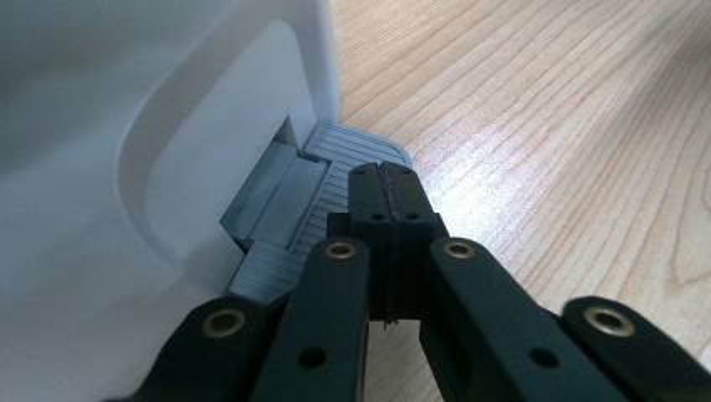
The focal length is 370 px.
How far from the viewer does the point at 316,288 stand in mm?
63

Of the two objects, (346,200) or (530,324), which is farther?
(346,200)

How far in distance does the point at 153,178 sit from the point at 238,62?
0.101 ft

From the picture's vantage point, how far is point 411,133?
146mm

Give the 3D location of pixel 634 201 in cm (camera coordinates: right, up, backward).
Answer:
(9.3, 0.0, -12.0)

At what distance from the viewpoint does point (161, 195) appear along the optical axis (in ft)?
0.231

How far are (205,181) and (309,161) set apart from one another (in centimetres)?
4.8

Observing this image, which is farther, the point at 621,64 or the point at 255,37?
the point at 621,64

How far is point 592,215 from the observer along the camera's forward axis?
0.391 ft

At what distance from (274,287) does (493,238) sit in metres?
0.071

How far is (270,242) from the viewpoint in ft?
0.366

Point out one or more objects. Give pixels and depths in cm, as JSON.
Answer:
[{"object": "white wall", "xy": [103, 151], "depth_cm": 5.5}]

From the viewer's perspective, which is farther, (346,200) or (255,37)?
(346,200)

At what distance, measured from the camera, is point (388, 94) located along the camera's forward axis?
16.0cm

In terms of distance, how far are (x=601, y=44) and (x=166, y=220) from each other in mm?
190

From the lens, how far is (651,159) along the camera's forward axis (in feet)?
0.419

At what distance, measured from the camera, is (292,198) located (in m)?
0.119

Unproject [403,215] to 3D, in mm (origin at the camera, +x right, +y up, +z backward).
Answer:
(11, -3, -84)
